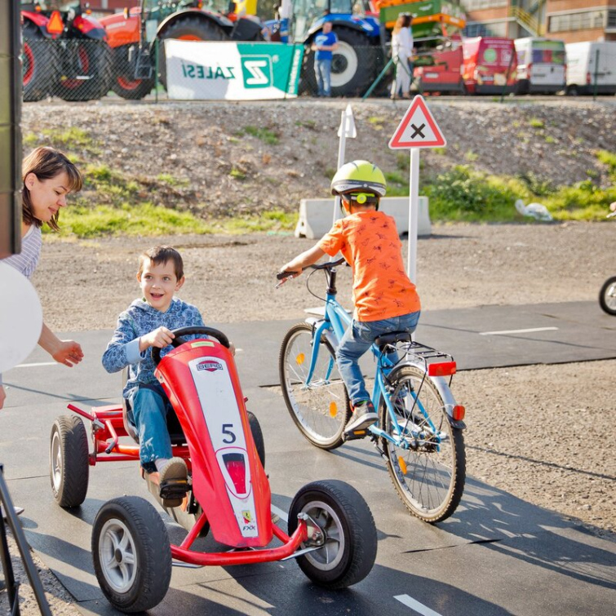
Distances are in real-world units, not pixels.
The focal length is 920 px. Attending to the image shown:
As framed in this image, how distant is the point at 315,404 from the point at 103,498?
1695 mm

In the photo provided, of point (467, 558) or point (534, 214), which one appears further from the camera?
point (534, 214)

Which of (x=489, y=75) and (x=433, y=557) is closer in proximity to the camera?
(x=433, y=557)

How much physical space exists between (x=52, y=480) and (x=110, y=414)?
19.3 inches

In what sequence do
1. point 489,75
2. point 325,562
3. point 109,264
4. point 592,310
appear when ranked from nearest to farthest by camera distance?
point 325,562, point 592,310, point 109,264, point 489,75

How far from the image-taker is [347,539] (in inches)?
146

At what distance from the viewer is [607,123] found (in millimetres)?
24953

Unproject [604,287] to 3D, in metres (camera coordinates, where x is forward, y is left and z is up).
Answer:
(10.38, -3.34, 0.23)

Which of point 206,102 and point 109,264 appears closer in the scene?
point 109,264

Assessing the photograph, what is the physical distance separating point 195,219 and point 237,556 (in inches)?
524

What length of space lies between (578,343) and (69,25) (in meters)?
15.2

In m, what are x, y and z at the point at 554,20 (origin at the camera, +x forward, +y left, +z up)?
(57.47, -15.34, 17.88)

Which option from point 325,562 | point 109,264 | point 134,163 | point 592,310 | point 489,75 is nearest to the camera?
point 325,562

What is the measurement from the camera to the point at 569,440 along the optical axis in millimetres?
6051

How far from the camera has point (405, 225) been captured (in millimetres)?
15656

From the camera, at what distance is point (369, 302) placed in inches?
197

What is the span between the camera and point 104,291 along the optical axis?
10.8 m

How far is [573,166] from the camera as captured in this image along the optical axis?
22.4 m

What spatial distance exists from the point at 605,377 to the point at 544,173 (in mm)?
14775

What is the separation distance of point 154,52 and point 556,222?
9518 millimetres

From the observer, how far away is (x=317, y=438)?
5.86 meters

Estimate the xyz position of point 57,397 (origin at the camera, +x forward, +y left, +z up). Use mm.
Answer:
(6680, 1812, -649)

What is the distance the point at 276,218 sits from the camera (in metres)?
17.2
